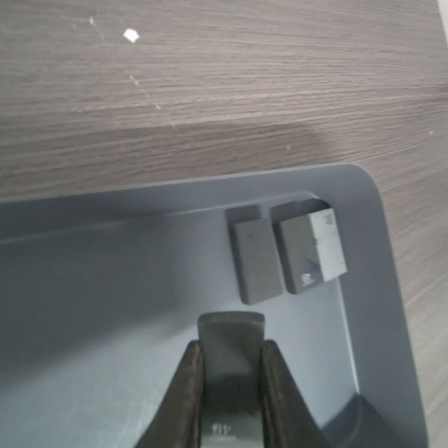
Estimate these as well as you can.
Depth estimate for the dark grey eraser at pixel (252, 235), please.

around 15 cm

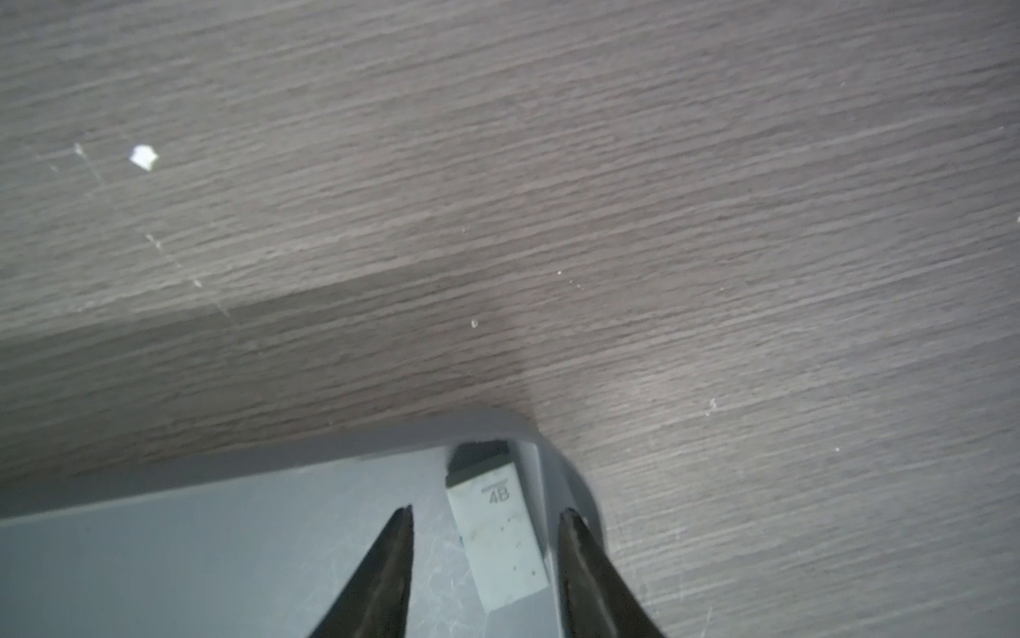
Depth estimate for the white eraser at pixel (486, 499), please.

around 11 cm

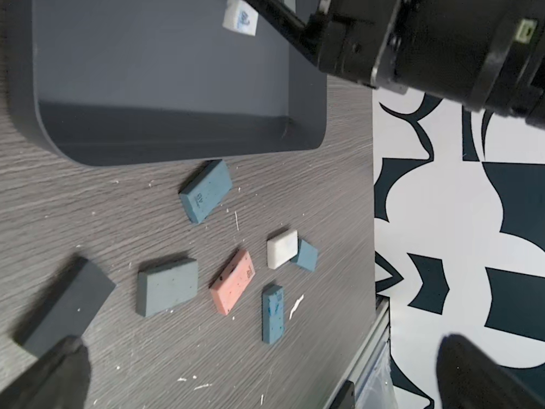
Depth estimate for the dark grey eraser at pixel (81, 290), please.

around 19 cm

